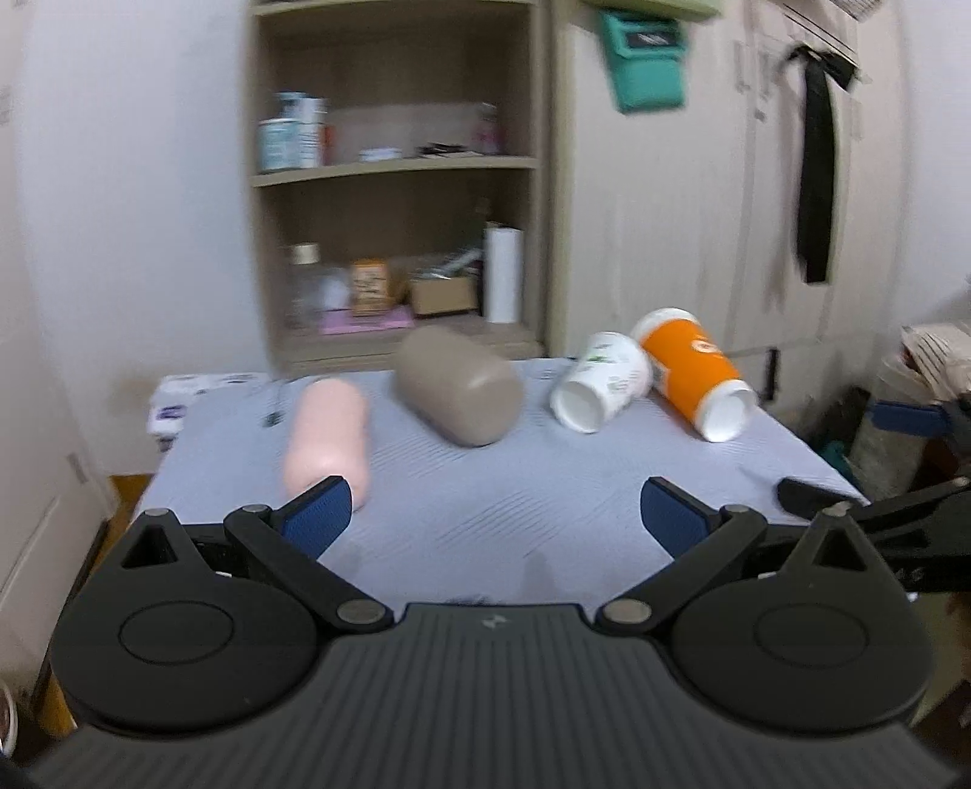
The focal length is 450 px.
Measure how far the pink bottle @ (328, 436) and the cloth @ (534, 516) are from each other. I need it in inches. About 5.9 inches
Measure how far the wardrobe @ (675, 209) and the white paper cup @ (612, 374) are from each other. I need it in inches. About 19.6 inches
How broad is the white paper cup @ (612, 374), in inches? About 2.4 inches
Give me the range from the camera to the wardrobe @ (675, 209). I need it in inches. About 28.3 inches
